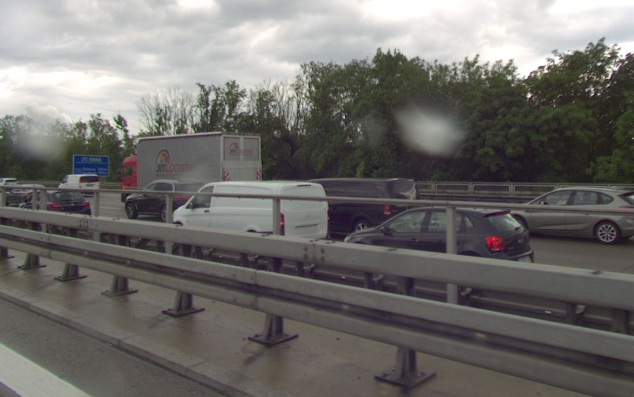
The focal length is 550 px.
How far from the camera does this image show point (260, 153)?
28103 millimetres

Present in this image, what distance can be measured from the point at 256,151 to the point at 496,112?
17792mm

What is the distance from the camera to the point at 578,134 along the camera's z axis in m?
31.1

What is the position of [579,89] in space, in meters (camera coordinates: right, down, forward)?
(16.67, -6.74, 33.87)

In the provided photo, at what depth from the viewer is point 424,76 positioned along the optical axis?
44423mm

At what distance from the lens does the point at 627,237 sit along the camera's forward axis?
14.8 metres

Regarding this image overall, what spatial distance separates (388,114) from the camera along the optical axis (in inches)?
1656

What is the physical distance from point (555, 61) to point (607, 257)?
3159 centimetres

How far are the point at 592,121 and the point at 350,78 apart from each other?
39782mm

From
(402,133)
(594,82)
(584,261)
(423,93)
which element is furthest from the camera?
(402,133)

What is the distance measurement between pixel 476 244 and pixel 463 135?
25410mm

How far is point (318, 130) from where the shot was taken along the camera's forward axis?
75.2 m

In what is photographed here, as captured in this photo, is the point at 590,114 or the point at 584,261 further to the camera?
the point at 590,114

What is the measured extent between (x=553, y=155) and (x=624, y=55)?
8770mm

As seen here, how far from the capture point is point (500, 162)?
111 feet

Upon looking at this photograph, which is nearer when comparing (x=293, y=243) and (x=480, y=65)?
(x=293, y=243)

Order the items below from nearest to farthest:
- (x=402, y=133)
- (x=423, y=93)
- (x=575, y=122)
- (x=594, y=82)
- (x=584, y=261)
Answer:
(x=584, y=261)
(x=575, y=122)
(x=594, y=82)
(x=423, y=93)
(x=402, y=133)

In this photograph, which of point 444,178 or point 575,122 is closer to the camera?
point 575,122

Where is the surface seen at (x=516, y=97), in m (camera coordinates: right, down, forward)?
(13.00, -6.34, 34.84)

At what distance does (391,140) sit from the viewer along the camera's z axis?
41440 millimetres

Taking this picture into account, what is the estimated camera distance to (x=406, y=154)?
42.7 m

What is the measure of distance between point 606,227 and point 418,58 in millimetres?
38278

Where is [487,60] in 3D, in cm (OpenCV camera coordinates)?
(1421, -1105, 4447)
